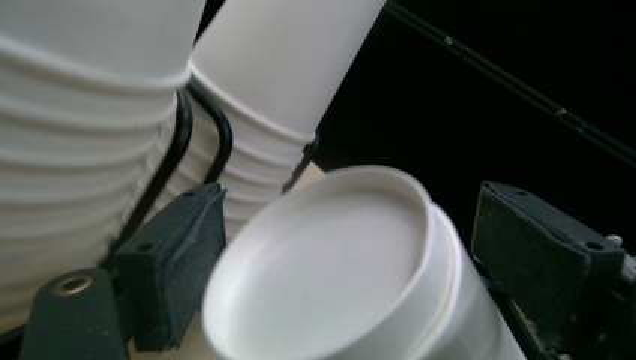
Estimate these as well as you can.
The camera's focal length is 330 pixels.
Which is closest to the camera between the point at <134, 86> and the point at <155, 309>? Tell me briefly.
Closer: the point at <155, 309>
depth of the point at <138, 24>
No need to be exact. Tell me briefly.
Looks like 9 cm.
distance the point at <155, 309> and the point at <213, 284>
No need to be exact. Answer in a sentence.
The distance is about 2 cm.
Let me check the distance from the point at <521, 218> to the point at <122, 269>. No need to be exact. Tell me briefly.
About 9 cm.
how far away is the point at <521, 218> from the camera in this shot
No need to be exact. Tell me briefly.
8 cm.
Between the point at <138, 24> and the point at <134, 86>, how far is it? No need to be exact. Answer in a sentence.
My estimate is 2 cm.
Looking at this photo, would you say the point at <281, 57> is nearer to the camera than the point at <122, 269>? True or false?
false
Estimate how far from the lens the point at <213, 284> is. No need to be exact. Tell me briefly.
About 8 cm from the camera.
